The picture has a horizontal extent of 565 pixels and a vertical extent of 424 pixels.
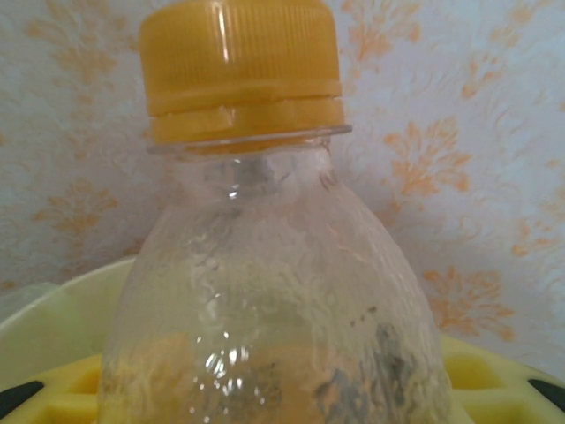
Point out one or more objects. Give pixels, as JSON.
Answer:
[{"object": "orange-capped bottle", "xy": [266, 266]}]

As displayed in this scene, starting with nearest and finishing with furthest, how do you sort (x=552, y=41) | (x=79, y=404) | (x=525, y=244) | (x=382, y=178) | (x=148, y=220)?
(x=79, y=404) → (x=552, y=41) → (x=525, y=244) → (x=382, y=178) → (x=148, y=220)

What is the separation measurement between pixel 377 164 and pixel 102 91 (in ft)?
0.610

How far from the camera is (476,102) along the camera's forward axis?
19.2 cm

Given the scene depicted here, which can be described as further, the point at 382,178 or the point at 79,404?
the point at 382,178

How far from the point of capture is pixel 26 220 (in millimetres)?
236

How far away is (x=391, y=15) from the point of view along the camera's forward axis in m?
0.212

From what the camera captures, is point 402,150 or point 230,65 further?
point 402,150

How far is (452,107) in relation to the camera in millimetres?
201

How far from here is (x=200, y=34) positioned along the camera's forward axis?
0.216 feet

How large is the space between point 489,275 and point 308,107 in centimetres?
18.9

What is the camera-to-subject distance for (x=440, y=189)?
21.5cm

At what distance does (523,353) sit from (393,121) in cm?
16.0

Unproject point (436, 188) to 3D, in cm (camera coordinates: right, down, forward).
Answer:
(9.9, -1.5, 21.6)

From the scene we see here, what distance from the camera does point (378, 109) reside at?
23.0 cm

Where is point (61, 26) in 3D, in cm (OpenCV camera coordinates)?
(-11.6, -9.9, 18.3)

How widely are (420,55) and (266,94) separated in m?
0.179

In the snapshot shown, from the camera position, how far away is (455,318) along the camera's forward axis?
224mm
